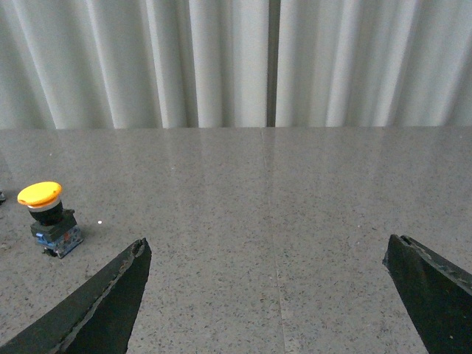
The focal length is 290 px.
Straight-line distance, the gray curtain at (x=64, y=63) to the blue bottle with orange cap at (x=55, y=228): 484 millimetres.
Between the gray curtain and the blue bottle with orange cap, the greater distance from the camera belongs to the gray curtain.
